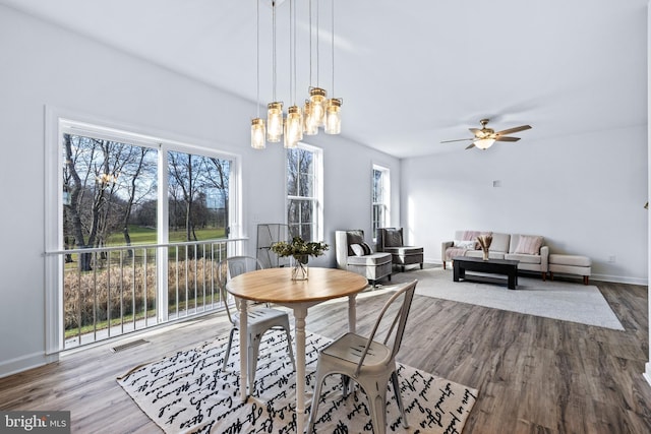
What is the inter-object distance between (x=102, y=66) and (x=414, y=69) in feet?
10.1

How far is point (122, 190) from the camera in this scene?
3059 millimetres

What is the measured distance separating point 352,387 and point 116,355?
6.68 feet

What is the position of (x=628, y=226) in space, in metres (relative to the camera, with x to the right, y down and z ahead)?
(5.39, 0.16, 5.36)

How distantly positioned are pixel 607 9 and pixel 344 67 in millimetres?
2152

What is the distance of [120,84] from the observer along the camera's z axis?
2898 millimetres

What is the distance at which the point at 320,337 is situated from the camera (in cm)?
295

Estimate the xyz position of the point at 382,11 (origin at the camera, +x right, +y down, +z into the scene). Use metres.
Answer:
(0.44, -1.58, 2.32)

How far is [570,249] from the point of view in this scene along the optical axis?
19.2ft

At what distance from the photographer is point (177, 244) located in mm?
3355

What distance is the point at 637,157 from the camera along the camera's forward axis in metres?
5.25

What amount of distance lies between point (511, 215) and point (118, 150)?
702 centimetres

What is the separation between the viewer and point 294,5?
90.1 inches

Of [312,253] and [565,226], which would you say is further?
[565,226]

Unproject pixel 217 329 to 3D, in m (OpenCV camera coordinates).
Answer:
(-1.14, 1.19, 3.17)

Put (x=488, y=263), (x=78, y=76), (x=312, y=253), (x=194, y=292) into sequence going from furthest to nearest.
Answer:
(x=488, y=263)
(x=194, y=292)
(x=78, y=76)
(x=312, y=253)

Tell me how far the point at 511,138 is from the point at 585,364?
3.39 metres

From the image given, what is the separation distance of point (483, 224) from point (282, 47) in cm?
588

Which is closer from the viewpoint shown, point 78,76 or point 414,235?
point 78,76

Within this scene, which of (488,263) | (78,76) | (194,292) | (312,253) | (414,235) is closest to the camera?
(312,253)

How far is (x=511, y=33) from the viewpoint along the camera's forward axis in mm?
2596

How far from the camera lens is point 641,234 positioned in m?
5.24

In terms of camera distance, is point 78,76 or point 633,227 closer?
point 78,76
